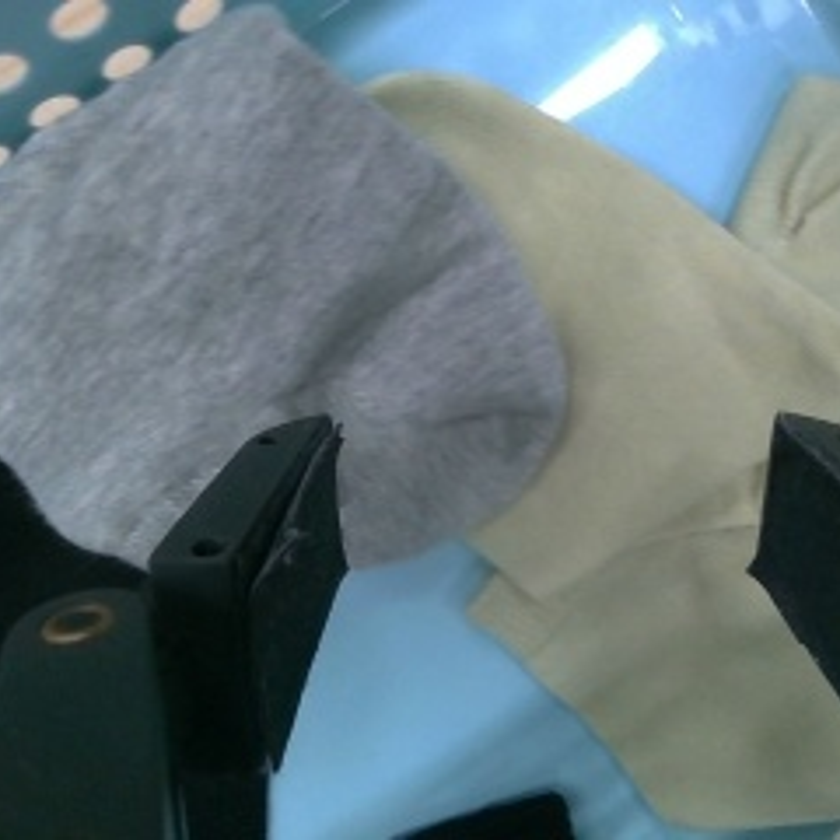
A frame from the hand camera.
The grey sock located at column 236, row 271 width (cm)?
8.1 centimeters
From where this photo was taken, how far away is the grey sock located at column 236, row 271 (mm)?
111 millimeters
